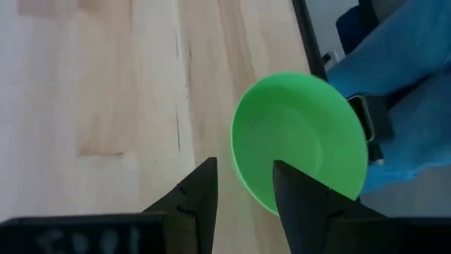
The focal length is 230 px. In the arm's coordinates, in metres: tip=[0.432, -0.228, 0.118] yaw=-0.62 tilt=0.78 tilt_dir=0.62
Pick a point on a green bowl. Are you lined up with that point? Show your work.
Green bowl: at (297, 126)
Going straight down, the gripper lands at: (206, 191)
Gap right in the picture ≈ 0.088 m
Gap up in the picture ≈ 0.064 m
Picture right, in the arm's axes = (cos(yaw), sin(yaw)) = (cos(-0.62), sin(-0.62)) = (0.814, -0.581)
Picture up, in the arm's axes = (-sin(yaw), cos(yaw)) = (0.581, 0.814)
Move = gap right × picture right + gap up × picture up = 0.088 × (0.814, -0.581) + 0.064 × (0.581, 0.814) = (0.109, 0.001) m
New position = tip + move = (0.432, -0.228) + (0.109, 0.001) = (0.541, -0.227) m
Distance to move = √(0.109² + 0.001²) = 0.109 m
Lined up (within 0.02 m)? 0.109 ≥ 0.02, so no
